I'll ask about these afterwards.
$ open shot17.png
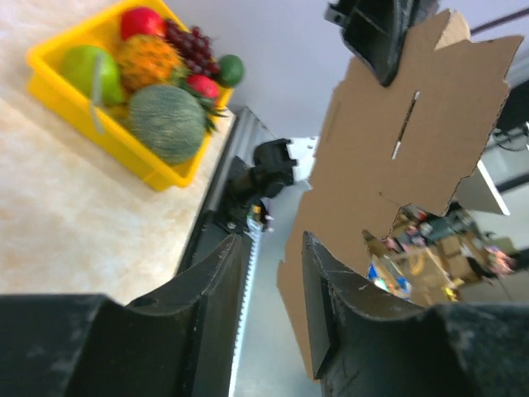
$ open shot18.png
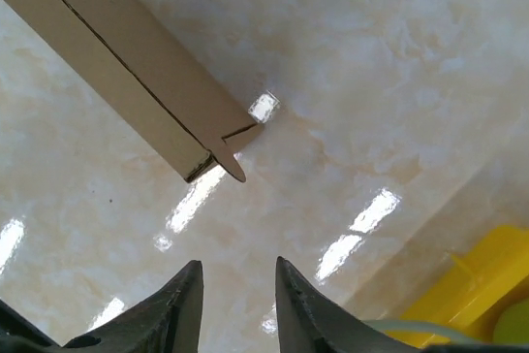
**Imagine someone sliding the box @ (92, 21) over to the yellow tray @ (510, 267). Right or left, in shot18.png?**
right

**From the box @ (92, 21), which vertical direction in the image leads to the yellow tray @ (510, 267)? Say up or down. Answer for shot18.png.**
down

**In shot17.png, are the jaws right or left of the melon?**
right

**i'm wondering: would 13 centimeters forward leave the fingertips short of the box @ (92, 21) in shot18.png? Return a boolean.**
False

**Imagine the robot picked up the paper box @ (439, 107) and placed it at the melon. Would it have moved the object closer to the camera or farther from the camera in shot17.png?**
farther

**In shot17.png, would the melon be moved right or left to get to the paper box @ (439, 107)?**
right

